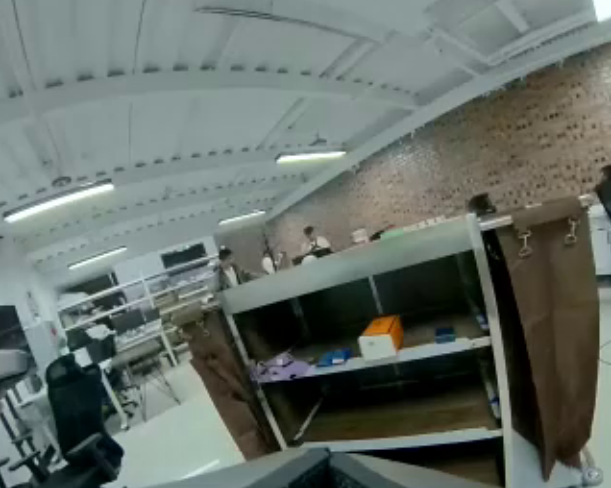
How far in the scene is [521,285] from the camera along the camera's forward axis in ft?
1.917

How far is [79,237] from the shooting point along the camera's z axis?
4.125 meters

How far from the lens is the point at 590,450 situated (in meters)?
0.527

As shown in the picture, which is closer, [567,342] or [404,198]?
[567,342]

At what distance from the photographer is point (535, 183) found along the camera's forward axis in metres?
2.887

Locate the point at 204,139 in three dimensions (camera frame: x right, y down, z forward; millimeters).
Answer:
(-1219, -1293, 3501)

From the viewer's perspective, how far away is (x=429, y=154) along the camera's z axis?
3.969m

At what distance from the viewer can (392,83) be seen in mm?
3474

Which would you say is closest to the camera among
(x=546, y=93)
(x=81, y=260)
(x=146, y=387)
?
(x=546, y=93)

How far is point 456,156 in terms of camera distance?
11.990 feet

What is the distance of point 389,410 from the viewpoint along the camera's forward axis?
2.970ft

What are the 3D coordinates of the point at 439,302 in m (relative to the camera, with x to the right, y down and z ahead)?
(0.519, 0.215, 1.035)

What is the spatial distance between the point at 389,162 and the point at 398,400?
4171mm

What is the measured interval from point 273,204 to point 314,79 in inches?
116.59

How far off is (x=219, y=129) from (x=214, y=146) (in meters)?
0.414

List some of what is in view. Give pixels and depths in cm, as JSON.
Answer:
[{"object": "orange box", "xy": [381, 333], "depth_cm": 70.3}]

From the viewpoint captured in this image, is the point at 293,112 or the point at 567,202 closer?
the point at 567,202

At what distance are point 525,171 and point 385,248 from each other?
3.453m
